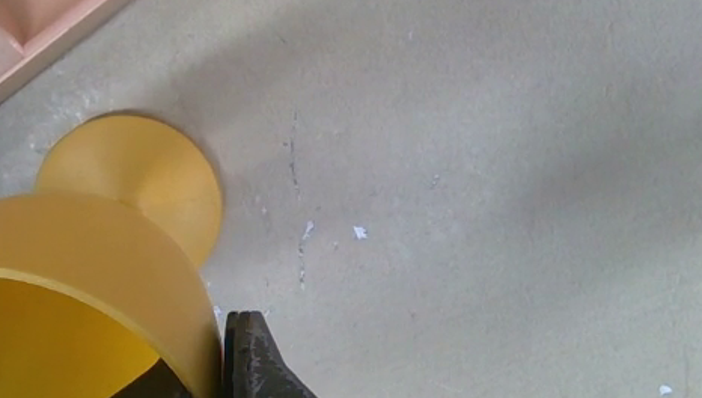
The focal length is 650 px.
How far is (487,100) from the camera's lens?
0.878ft

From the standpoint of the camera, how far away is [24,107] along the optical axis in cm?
24.2

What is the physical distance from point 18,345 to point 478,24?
0.199m

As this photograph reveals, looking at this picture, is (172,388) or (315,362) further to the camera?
(315,362)

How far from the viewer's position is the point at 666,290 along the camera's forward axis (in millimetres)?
303

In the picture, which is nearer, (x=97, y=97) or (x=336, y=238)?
(x=97, y=97)

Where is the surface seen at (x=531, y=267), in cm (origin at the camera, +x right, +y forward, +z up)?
(7.6, 29.1, -3.0)

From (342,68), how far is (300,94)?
1.9cm

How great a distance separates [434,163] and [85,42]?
0.481 ft

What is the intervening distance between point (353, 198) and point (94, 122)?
0.354ft

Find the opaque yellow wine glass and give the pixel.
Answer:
(71, 285)

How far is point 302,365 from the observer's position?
11.40 inches

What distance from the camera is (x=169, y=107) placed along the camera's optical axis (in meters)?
0.250

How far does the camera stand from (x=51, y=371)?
0.152m

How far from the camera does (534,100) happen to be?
27.0cm

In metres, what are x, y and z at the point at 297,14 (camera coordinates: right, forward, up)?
(-0.021, 0.248, 0.070)

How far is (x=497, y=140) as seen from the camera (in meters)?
0.273

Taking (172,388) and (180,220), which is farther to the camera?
(180,220)
